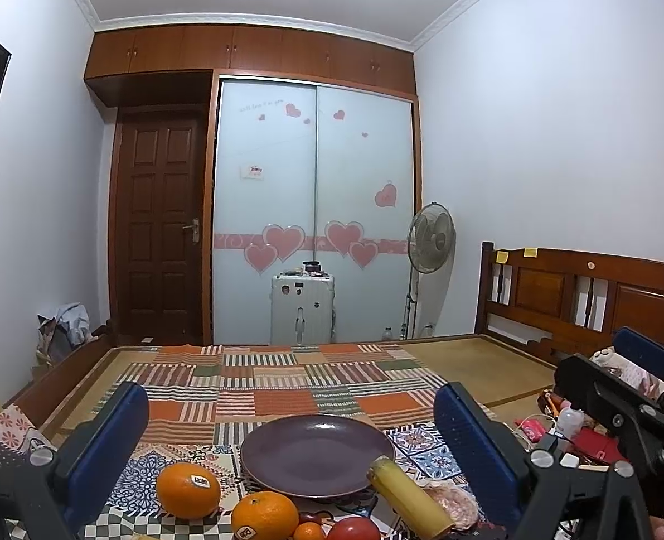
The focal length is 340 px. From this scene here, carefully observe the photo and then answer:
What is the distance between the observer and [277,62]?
2.158 meters

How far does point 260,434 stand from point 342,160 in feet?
7.262

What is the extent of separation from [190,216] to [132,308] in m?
0.952

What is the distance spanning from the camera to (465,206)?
2.045m

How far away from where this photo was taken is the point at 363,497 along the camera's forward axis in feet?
1.083

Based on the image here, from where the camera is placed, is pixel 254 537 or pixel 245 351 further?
pixel 245 351

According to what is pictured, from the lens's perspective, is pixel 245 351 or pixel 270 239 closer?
pixel 245 351

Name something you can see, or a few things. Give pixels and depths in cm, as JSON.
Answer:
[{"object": "empty plate", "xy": [316, 454], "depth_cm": 40.6}]

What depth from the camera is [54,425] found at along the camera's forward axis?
599mm

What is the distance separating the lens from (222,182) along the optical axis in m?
2.177

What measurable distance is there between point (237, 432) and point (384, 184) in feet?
6.897

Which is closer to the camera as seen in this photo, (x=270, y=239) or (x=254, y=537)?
(x=254, y=537)

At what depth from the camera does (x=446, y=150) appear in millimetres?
2205

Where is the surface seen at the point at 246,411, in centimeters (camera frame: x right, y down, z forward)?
(-23.3, 39.8, 88.0)

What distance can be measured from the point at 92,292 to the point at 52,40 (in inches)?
78.68

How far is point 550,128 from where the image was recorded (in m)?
1.305

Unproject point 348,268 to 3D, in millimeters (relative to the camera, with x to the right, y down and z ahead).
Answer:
(120, -11, 2444)

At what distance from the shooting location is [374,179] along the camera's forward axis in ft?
8.066
